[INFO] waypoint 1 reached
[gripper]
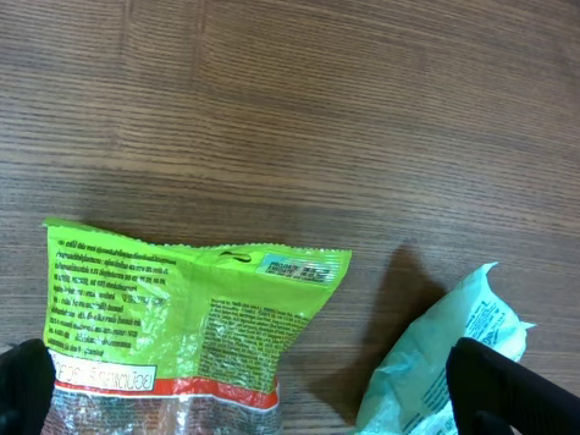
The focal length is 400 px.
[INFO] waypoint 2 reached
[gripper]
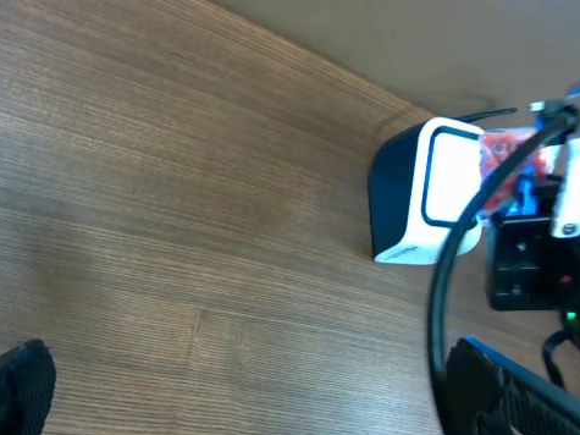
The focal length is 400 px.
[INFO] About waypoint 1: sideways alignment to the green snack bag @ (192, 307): 3 cm to the left
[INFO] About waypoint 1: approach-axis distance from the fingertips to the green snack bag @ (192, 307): 7 cm
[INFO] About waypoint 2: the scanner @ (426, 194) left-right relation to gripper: Right
